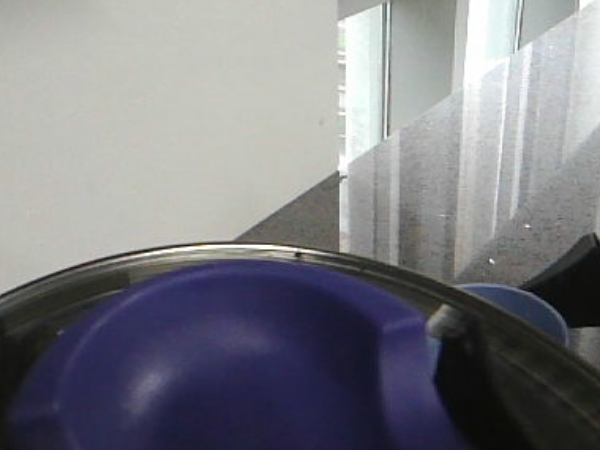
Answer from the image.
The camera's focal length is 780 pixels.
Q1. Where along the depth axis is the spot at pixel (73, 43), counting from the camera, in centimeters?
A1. 49.1 centimeters

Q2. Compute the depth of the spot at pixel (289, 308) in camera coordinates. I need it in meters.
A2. 0.123 meters

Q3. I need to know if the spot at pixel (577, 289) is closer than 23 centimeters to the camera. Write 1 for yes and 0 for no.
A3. 0

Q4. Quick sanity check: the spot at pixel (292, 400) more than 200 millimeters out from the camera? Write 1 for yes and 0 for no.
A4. 0

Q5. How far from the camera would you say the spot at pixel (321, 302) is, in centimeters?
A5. 12.2 centimeters

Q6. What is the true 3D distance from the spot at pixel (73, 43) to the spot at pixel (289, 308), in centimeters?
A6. 41.6 centimeters

